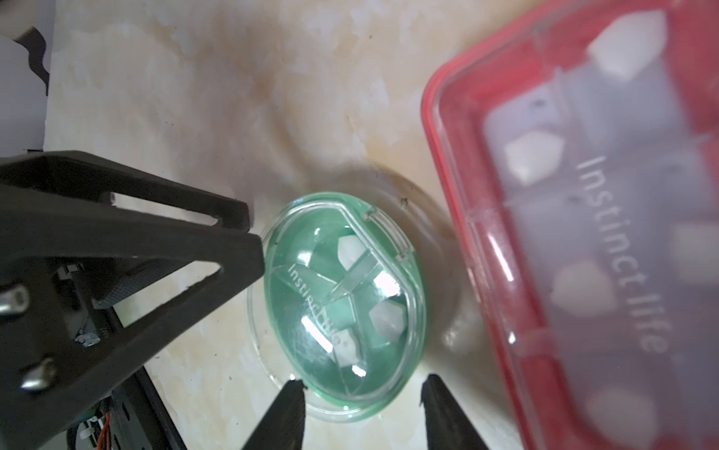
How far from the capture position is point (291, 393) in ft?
0.286

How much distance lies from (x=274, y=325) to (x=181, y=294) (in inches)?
1.62

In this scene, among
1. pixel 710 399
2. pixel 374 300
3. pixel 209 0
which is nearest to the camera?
pixel 710 399

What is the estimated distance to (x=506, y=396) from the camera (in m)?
0.098

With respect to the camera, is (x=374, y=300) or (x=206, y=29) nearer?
(x=374, y=300)

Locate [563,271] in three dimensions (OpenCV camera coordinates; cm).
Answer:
(5.9, 1.3, 8.7)

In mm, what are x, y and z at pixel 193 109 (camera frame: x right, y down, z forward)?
(-102, -66, 192)

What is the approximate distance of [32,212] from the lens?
75mm

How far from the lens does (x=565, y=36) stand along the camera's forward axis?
0.083 meters

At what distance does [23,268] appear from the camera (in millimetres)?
79

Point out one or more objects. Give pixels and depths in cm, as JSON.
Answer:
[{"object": "pink pillbox", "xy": [621, 242], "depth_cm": 8.0}]

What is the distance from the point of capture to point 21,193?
0.254 feet

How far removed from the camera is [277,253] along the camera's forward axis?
0.131 m

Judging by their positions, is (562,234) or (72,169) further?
(72,169)

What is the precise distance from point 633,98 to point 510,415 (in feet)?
0.305

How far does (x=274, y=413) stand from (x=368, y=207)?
0.216ft

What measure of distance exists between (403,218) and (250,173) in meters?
0.092

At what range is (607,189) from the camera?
0.081 meters
